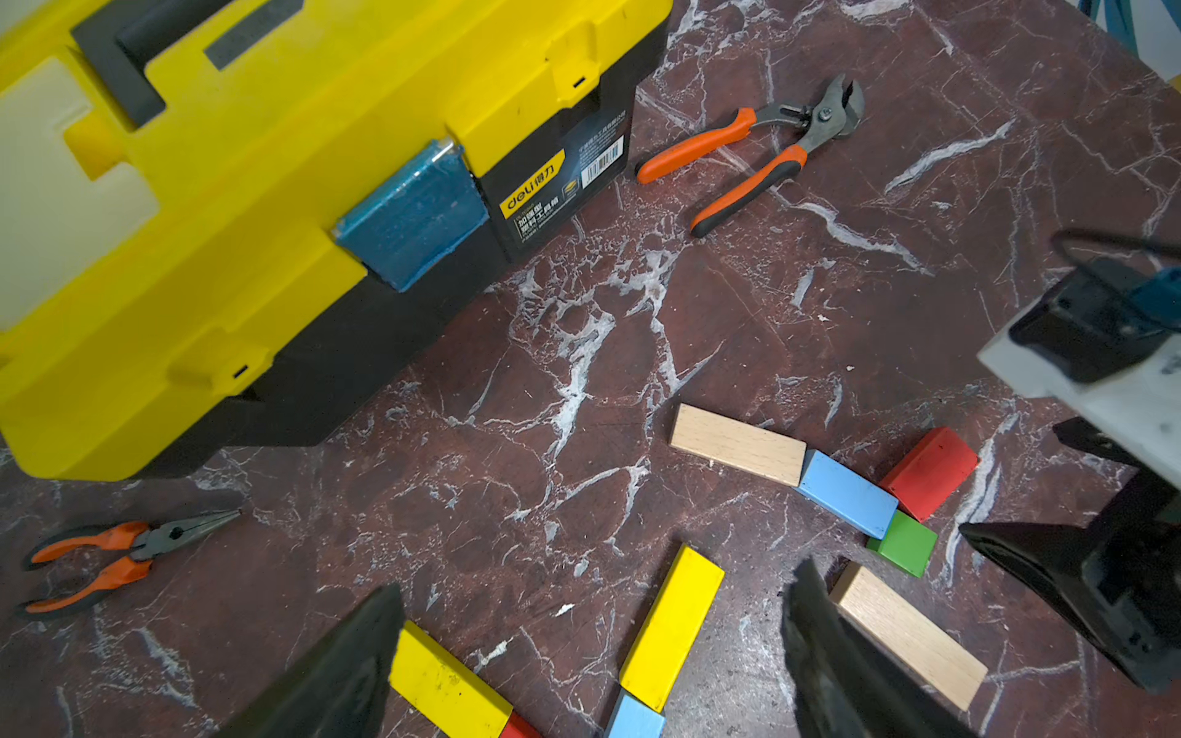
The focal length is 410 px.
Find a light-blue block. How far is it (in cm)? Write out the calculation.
Location: (834, 488)
Edge pixels: (833, 513), (857, 474)
Span in pixels = sqrt((857 - 833)**2 + (513 - 474)**2) = 46 px
True span ~ 3.0 cm
Depth = focal length * true span / span in pixels = 410 * 3.0 / 46 = 26.7 cm
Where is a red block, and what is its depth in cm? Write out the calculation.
Location: (941, 462)
Edge pixels: (900, 504), (962, 440)
Span in pixels = sqrt((962 - 900)**2 + (504 - 440)**2) = 89 px
True span ~ 6.1 cm
Depth = focal length * true span / span in pixels = 410 * 6.1 / 89 = 28.1 cm
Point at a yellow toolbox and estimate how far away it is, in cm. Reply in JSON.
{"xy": [223, 293], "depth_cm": 16.6}
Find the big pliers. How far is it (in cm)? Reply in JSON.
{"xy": [830, 119], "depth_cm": 34.1}
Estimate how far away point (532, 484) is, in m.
0.304
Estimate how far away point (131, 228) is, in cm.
15.6
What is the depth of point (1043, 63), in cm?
35.7
